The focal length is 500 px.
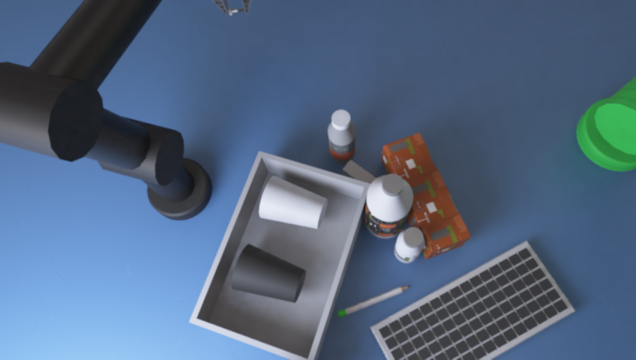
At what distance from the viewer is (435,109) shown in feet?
3.101

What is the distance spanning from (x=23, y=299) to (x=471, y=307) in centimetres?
76.6

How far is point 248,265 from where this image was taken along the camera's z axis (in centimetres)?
78.7

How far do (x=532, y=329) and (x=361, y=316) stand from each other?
27.0 centimetres

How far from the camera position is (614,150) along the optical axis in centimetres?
85.8

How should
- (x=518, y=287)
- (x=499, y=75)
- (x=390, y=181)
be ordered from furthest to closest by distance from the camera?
(x=499, y=75), (x=518, y=287), (x=390, y=181)

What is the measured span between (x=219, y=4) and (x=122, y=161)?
15.62 inches

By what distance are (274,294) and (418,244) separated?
0.240 metres

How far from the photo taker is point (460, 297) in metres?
0.811

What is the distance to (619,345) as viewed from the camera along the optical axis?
0.784 meters

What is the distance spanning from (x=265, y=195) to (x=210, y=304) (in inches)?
7.88

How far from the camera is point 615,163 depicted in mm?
855

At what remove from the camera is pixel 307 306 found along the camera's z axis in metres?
0.833

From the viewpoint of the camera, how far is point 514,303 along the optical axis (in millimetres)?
800

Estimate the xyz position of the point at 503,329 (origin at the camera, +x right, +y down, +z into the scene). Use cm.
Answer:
(29.4, 23.7, 78.8)

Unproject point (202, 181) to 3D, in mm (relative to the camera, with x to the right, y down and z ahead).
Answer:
(-205, 2, 889)

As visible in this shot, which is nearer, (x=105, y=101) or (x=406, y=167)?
(x=406, y=167)

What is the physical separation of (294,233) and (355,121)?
0.245 m

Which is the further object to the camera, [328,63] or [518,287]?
[328,63]

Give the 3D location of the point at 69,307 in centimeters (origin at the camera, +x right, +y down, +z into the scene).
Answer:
(-43.0, 22.1, 86.2)

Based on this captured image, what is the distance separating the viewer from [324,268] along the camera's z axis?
85.3 cm

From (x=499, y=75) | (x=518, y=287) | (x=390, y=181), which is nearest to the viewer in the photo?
(x=390, y=181)

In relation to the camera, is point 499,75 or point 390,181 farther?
point 499,75
